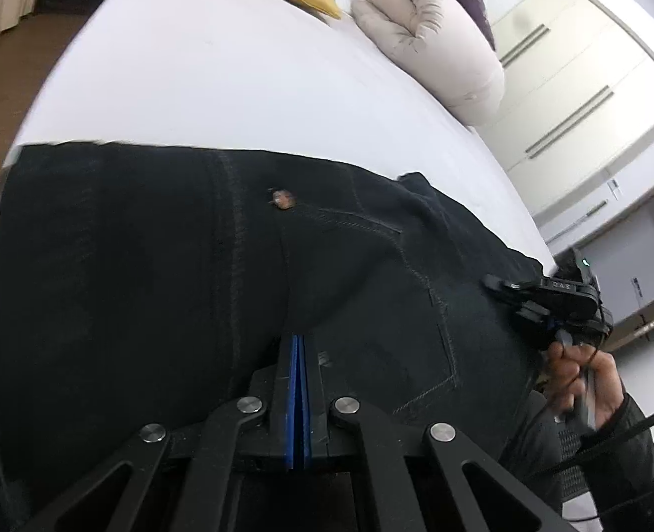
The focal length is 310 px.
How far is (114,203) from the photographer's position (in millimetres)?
106

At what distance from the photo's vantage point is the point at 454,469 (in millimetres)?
52

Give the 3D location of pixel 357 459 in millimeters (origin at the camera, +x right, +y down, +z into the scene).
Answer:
(8, 45, 61)

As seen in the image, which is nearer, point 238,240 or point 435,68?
point 238,240

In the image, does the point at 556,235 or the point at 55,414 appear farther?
the point at 556,235

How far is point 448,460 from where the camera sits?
0.056 meters

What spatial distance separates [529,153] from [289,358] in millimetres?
3109

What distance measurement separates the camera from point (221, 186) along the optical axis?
143 mm

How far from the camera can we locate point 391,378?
0.517 ft

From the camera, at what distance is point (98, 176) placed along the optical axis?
10.5cm

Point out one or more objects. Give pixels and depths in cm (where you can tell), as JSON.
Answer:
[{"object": "rolled cream duvet", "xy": [434, 38], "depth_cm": 94.6}, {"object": "white bed", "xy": [204, 68]}]

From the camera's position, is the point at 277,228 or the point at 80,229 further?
the point at 277,228

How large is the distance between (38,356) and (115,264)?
0.160ft

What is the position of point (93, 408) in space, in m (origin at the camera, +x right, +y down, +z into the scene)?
(-0.077, 0.048, 0.072)

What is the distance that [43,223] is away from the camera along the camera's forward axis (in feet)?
0.268

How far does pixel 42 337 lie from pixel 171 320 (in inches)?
2.05

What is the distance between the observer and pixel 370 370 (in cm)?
15.1
